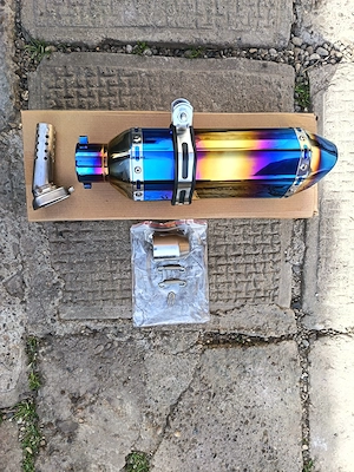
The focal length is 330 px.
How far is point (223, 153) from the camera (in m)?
0.418
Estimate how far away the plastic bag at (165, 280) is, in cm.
60.9
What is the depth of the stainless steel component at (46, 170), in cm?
47.4
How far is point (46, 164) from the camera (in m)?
0.446
